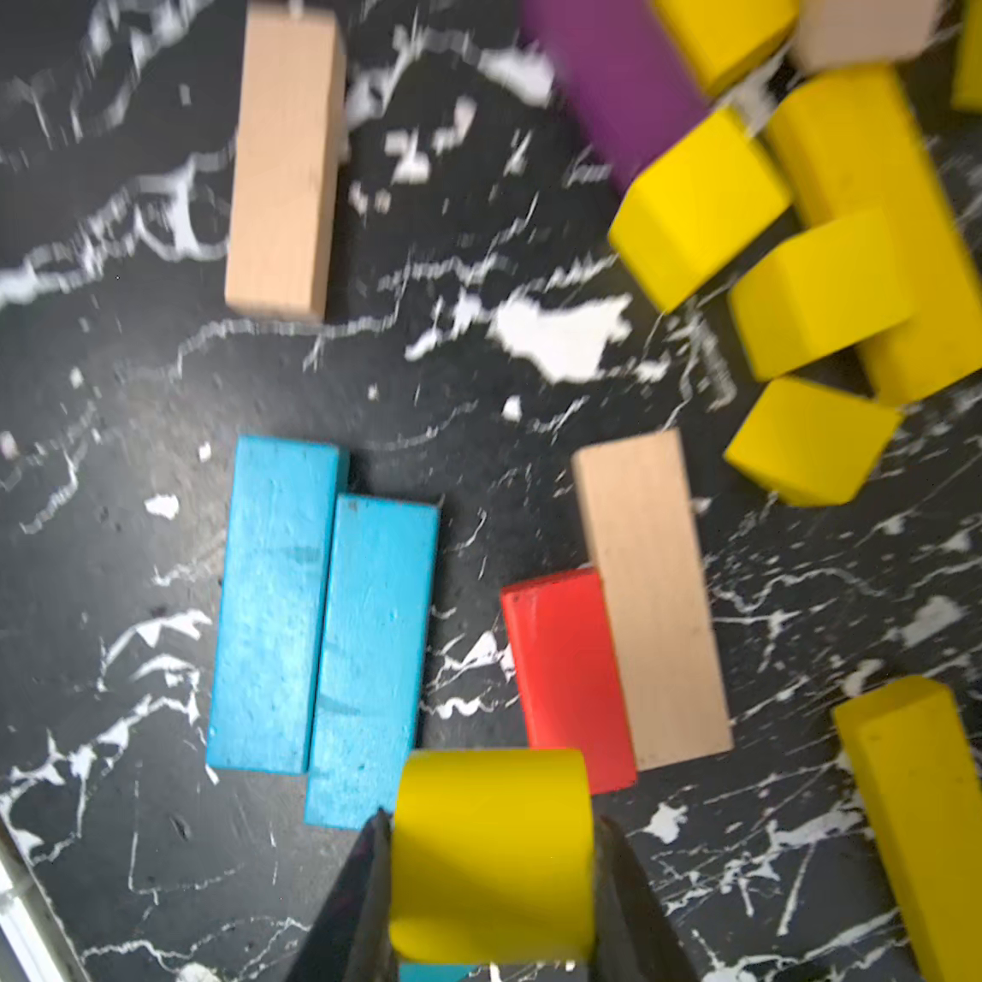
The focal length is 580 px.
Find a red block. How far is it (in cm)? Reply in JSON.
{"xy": [556, 622], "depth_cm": 16.4}
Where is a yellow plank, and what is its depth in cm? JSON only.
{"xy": [842, 133], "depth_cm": 16.1}
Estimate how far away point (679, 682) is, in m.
0.17
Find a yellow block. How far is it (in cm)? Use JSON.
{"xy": [898, 724], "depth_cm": 16.9}
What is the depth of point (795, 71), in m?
0.17
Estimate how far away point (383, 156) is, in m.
0.17
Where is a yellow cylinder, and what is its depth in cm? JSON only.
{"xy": [493, 814], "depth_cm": 8.5}
